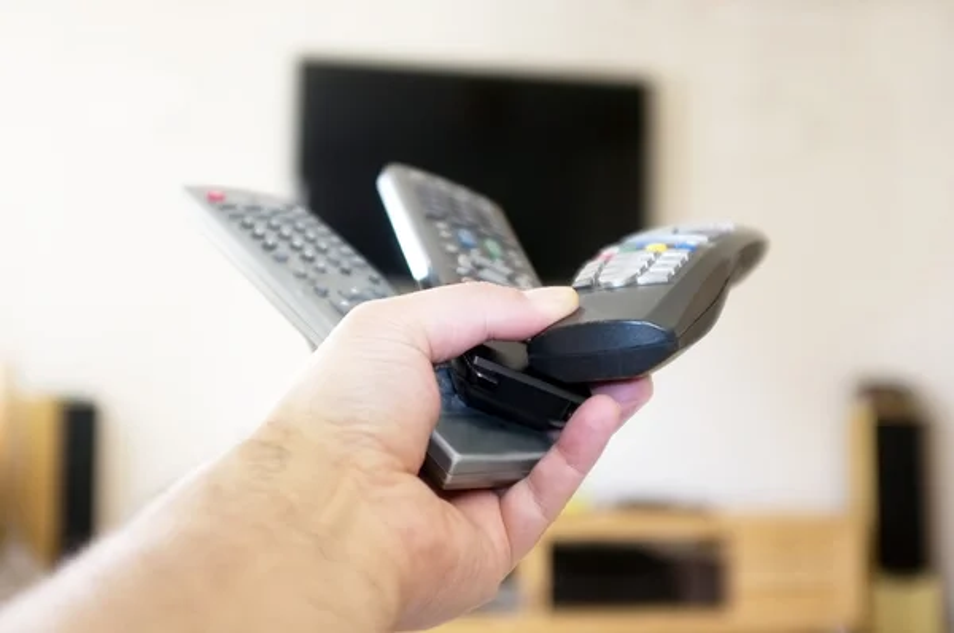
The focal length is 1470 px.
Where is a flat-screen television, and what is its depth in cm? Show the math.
Location: (477, 148)
Opposite edges: (299, 132), (649, 170)
Size in the image = √((649 - 299)² + (170 - 132)²) = 352 px
Real size ≈ 93.6 cm
Depth = focal length · real size / size in the image = 1470 · 93.6 / 352 = 390.9 cm
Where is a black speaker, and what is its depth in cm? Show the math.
Location: (899, 482)
Opposite edges: (892, 384), (905, 574)
Size in the image = √((905 - 892)² + (574 - 384)²) = 190 px
Real size ≈ 50.2 cm
Depth = focal length · real size / size in the image = 1470 · 50.2 / 190 = 388.4 cm
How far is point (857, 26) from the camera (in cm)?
430.0
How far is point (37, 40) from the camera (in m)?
3.698
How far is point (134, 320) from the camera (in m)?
3.717
